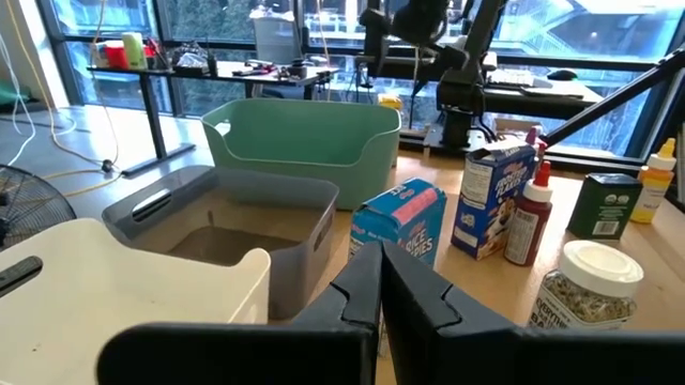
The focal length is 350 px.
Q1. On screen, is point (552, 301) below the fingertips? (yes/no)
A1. Yes

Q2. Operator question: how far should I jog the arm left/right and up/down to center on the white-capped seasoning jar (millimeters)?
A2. right 143, down 84

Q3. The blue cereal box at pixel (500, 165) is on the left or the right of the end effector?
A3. right

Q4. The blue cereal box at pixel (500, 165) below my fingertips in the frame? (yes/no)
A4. No

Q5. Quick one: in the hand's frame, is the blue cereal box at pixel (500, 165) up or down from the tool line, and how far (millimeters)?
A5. down 35

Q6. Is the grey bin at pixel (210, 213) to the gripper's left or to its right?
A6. left

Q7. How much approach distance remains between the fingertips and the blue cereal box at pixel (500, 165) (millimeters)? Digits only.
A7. 246

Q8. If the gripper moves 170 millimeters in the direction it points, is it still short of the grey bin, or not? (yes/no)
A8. Yes

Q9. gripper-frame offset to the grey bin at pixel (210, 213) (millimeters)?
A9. left 182, down 114, forward 306

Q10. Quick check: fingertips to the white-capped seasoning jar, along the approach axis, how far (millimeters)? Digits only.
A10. 89

